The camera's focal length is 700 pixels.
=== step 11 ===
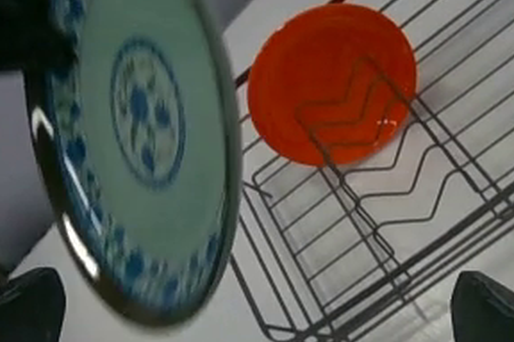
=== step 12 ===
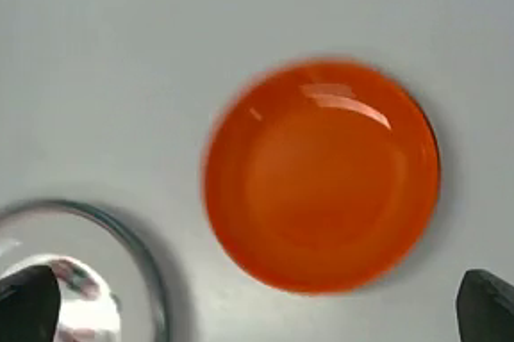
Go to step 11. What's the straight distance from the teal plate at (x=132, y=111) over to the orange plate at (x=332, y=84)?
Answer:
36.9cm.
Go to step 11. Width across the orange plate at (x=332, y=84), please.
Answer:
15.2cm.
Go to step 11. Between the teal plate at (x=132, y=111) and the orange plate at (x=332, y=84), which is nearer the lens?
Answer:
The teal plate.
